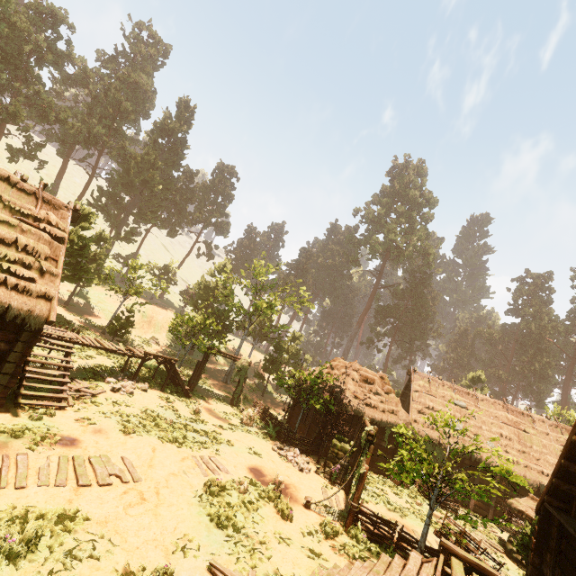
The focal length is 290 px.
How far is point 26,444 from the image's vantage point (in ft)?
28.0

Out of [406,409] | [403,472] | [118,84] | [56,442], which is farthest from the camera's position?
[118,84]

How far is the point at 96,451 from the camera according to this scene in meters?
9.59

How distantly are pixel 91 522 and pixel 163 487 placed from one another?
2.39m

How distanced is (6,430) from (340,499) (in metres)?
13.0

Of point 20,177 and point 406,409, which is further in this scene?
point 406,409

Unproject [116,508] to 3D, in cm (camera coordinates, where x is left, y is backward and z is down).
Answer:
(445, -748, 574)

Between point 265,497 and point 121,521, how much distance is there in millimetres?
4951

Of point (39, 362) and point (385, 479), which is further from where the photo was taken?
point (385, 479)

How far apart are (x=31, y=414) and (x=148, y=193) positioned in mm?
46876

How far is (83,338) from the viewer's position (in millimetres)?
15242

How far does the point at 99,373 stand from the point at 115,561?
39.3ft

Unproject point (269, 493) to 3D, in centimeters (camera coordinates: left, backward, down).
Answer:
(67, -1048, 749)

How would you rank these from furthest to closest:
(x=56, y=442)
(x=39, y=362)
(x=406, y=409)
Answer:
(x=406, y=409)
(x=39, y=362)
(x=56, y=442)

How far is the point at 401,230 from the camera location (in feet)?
194

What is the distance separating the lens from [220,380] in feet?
99.0

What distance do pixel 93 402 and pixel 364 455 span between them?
11748mm

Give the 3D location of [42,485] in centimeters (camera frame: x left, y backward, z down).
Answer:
(617, -725, 497)

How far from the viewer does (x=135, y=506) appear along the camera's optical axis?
25.7 ft

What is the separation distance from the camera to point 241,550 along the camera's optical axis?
7.62m

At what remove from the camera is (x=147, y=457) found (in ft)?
32.7

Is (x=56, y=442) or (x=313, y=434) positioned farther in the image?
(x=313, y=434)

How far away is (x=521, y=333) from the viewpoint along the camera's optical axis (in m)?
52.5
